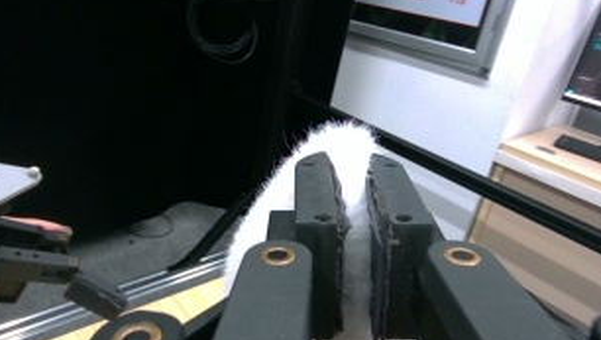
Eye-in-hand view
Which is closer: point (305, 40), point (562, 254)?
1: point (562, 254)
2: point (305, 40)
1: point (562, 254)
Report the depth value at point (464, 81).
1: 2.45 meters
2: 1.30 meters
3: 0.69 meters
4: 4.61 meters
2: 1.30 meters
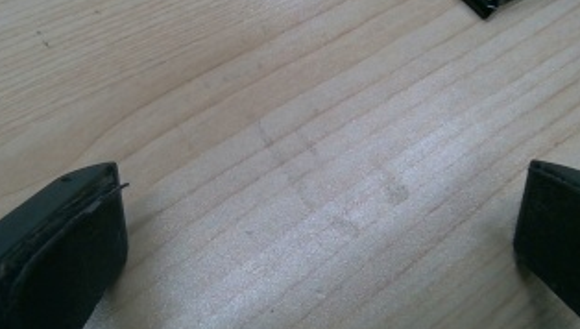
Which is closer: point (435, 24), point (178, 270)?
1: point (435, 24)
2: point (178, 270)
2: point (178, 270)
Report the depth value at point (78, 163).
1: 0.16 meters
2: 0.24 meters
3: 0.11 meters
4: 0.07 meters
3: 0.11 meters
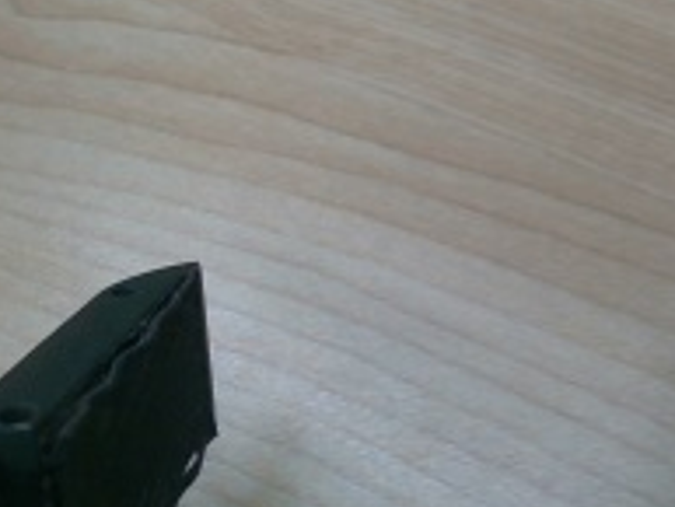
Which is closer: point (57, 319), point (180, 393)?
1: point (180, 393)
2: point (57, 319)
1: point (180, 393)
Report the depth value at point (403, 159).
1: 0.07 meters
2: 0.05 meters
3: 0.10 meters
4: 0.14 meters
4: 0.14 meters
